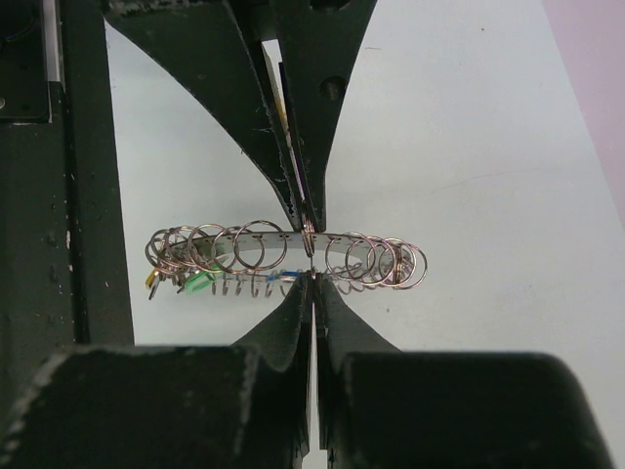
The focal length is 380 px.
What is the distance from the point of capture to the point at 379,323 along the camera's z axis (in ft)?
1.317

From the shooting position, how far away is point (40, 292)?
0.999 feet

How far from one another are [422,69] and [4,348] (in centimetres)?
54.9

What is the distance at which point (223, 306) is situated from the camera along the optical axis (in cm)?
35.2

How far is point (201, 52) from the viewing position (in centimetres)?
9.4

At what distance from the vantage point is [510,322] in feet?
1.503

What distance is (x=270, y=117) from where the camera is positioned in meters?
0.118

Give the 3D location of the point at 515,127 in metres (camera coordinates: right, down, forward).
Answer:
(0.292, -0.161, 0.558)

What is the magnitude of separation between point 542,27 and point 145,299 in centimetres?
74.4

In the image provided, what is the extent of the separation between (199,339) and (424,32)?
0.507 m

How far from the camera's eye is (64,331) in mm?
304

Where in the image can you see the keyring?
(256, 239)

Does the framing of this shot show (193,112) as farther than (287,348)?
Yes

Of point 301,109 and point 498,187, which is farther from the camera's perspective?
point 498,187

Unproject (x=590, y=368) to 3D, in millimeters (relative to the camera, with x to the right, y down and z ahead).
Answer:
(345, 167, 477)

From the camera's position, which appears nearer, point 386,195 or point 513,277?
point 386,195

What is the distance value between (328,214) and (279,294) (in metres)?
0.104

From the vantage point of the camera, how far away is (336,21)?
0.091 metres
